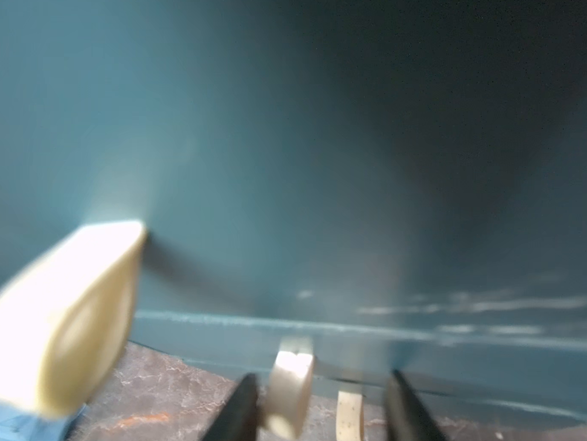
Is the point at 405,388 nearer to the point the photo was taken from than the point at 195,407? -> Yes
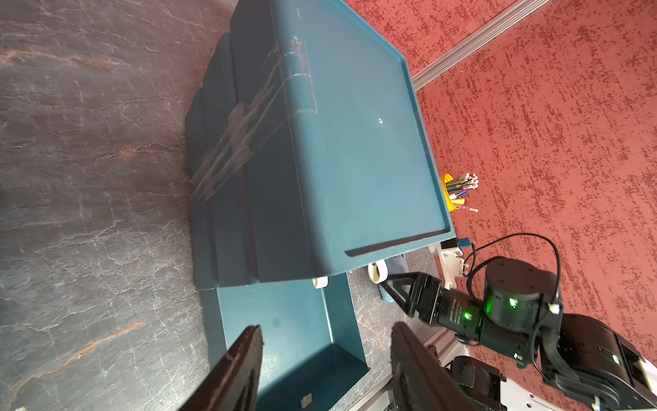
Is the point at 547,141 nearer to the point the photo was taken from than the point at 468,198? -> Yes
